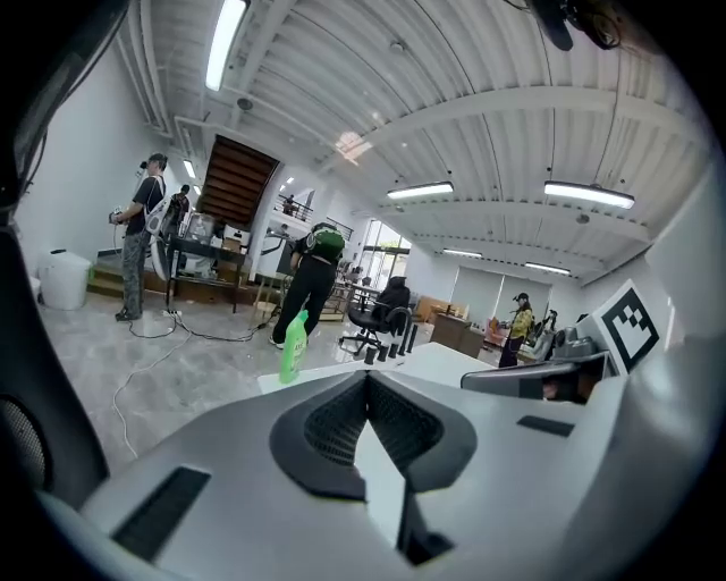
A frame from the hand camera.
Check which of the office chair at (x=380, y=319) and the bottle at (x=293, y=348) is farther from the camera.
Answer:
office chair
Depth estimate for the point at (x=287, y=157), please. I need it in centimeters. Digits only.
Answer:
234.3
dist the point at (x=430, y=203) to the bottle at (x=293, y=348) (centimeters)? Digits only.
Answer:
361.0
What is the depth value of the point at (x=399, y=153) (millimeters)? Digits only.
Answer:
2092
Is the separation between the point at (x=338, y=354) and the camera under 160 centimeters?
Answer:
No.
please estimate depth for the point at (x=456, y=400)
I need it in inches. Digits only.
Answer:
2.4
